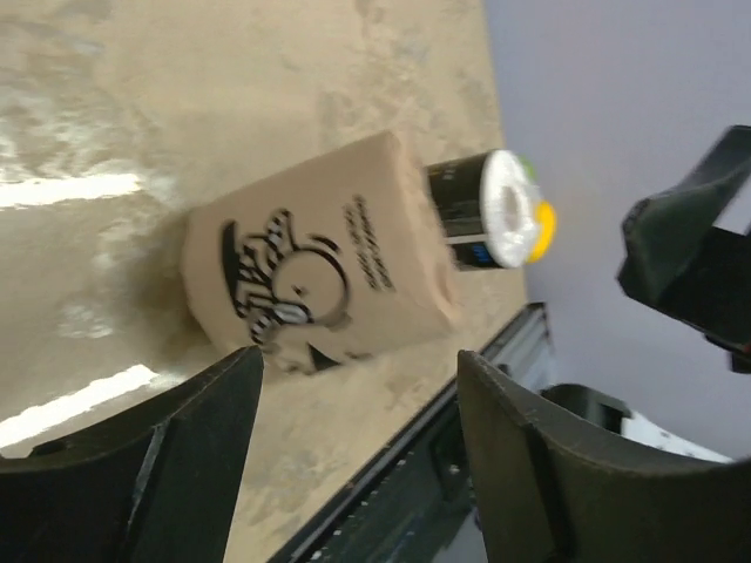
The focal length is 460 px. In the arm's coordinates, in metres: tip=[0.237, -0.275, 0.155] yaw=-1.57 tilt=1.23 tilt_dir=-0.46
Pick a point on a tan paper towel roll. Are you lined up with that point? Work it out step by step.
Tan paper towel roll: at (319, 264)
Where the gripper would land if it went straight down: (143, 358)
Gap right in the image ≈ 0.021 m
Gap up in the image ≈ 0.040 m
Image right, in the arm's axes = (cos(yaw), sin(yaw)) = (cos(-1.57), sin(-1.57)) = (0.001, -1.000)
Image up, in the arm's axes = (-sin(yaw), cos(yaw)) = (1.000, 0.001)
Move = gap right * image right + gap up * image up = 0.021 * (0.001, -1.000) + 0.040 * (1.000, 0.001) = (0.040, -0.021) m
Goal = tip + move = (0.237, -0.275) + (0.040, -0.021) = (0.277, -0.296) m
Distance to move = sqrt(0.040^2 + (-0.021)^2) = 0.045 m
Lined up (within 0.02 m)? 0.045 >= 0.02, so no
